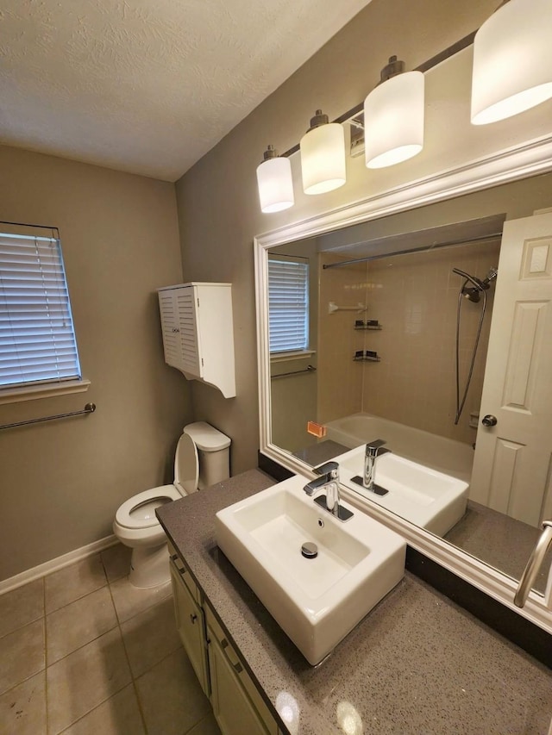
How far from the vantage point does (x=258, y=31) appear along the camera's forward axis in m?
0.90

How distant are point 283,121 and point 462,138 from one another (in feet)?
2.38

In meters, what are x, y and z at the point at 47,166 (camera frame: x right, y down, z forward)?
(-1.23, -1.08, 1.58)

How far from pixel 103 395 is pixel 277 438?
4.01 feet

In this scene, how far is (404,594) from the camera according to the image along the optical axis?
833 millimetres

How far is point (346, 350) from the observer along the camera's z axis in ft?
4.05

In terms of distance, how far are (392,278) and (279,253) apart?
1.69ft

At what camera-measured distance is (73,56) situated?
0.97 meters

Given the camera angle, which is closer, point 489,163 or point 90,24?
point 489,163

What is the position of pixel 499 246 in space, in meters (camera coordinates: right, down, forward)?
(0.56, -0.30, 0.74)

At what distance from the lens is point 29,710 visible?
4.03ft

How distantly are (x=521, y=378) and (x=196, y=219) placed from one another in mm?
1803

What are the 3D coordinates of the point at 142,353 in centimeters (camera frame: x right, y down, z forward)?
(-92, -9, 203)

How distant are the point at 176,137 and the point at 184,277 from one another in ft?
2.75

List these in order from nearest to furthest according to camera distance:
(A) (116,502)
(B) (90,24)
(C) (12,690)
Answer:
1. (B) (90,24)
2. (C) (12,690)
3. (A) (116,502)

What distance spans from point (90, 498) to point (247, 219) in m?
2.00

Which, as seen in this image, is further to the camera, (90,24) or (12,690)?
(12,690)

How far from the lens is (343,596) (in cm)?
69

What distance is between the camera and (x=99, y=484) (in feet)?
6.47

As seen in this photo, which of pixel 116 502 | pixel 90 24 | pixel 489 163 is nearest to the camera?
pixel 489 163

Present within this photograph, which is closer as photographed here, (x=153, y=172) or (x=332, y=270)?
(x=332, y=270)

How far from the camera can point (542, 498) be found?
2.37ft

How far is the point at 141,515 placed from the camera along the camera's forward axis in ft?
6.07
